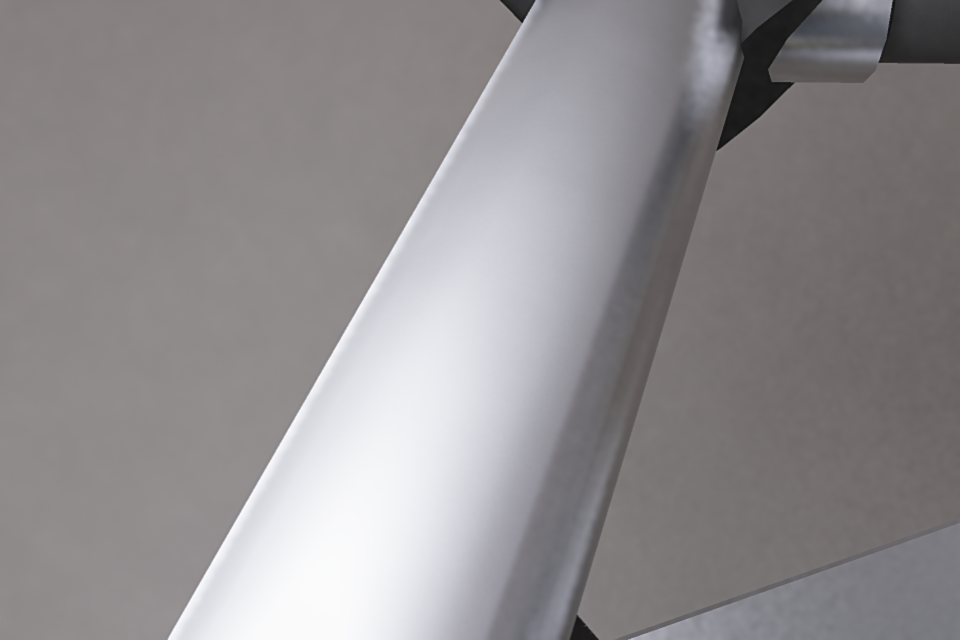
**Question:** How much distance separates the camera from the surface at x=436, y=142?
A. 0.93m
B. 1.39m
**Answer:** B

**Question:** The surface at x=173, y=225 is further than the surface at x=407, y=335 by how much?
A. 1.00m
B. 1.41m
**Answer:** A

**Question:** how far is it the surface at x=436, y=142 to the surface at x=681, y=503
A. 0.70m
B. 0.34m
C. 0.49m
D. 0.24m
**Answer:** B

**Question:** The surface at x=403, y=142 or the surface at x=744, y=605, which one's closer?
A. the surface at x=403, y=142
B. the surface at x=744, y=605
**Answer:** B

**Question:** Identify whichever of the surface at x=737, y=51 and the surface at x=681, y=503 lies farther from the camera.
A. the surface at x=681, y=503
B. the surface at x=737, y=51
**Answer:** A

